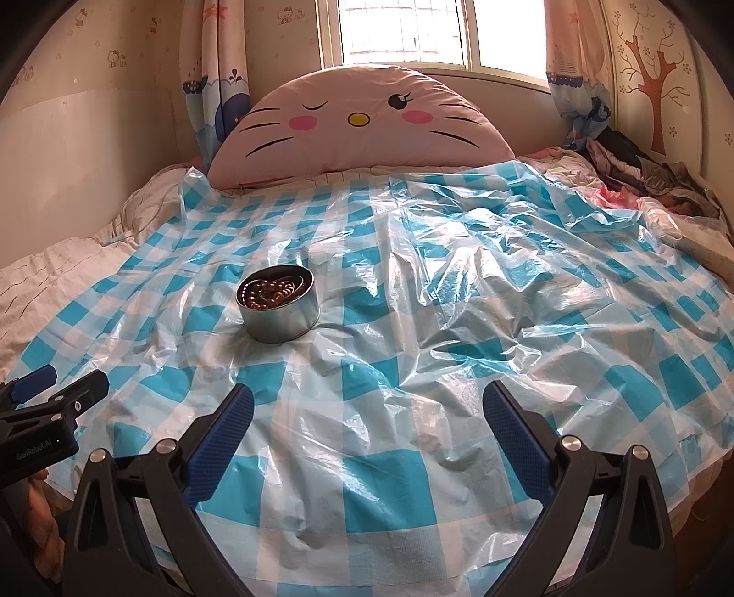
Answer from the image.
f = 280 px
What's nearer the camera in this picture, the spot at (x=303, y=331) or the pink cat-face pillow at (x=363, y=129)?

The spot at (x=303, y=331), it seems.

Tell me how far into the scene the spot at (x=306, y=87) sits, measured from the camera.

77.1 cm.

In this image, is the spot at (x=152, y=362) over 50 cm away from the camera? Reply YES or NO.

NO

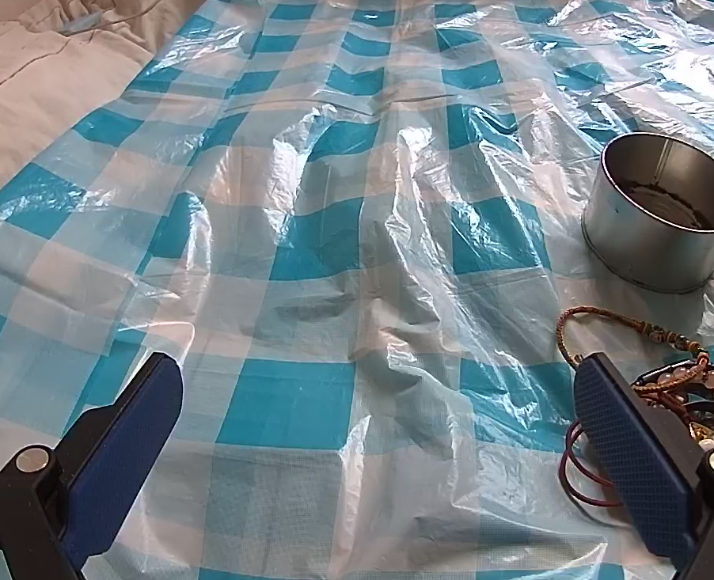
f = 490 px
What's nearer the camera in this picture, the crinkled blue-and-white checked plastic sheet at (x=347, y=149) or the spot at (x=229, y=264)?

The spot at (x=229, y=264), it seems.

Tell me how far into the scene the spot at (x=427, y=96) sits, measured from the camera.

32.6 cm.

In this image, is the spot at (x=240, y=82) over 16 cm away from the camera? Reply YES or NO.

YES

